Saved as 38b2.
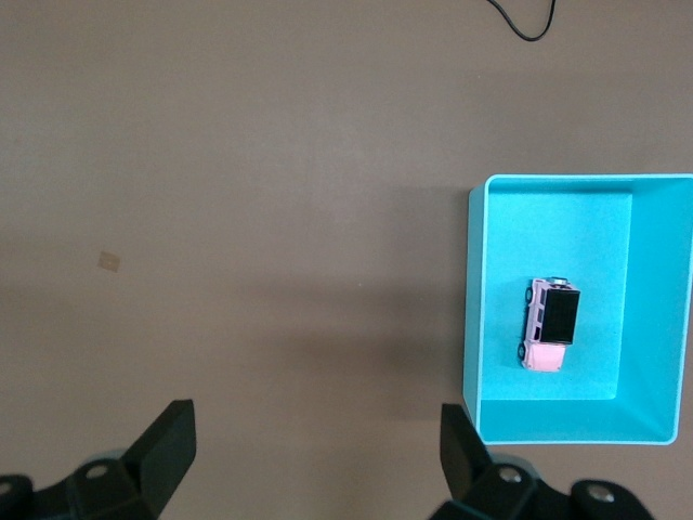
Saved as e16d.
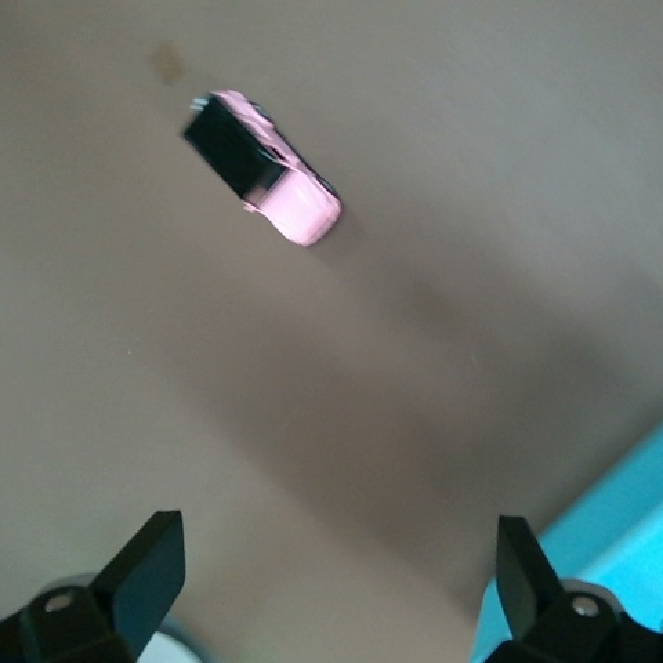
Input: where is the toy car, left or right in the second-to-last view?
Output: Right.
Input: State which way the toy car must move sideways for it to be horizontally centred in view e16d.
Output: Right.
